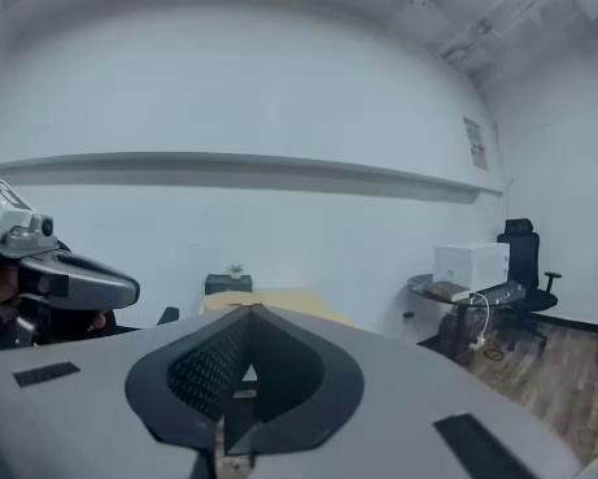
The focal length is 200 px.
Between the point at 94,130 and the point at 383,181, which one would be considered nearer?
the point at 94,130

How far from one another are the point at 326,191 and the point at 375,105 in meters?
0.742

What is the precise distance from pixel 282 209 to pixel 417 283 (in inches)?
40.86

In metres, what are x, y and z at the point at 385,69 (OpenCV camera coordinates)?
(0.794, -1.353, 1.249)

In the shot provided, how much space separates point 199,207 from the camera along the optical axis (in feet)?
3.271

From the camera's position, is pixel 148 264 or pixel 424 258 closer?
pixel 148 264

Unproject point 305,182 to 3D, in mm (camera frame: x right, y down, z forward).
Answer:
(47, -357, 1211)

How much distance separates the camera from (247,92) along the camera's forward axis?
2.916 ft

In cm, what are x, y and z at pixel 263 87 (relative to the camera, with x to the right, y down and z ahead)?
(-17.3, -87.5, 92.0)

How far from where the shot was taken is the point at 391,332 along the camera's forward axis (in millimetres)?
1592

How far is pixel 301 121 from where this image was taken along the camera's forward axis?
3.334ft

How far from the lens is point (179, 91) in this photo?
0.753m

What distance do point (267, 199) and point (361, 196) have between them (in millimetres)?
669

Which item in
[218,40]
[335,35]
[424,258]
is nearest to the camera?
[218,40]

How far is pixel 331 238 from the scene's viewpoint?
1.306m

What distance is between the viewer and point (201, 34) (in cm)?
73.4

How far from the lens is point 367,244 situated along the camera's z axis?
141.3 centimetres

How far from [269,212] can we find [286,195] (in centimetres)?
14.9

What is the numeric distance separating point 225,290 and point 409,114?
1824mm

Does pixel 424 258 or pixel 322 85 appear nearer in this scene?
pixel 322 85

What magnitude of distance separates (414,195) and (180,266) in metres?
1.808

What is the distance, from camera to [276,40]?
36.06 inches

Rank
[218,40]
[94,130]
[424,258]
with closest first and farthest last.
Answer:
[94,130]
[218,40]
[424,258]
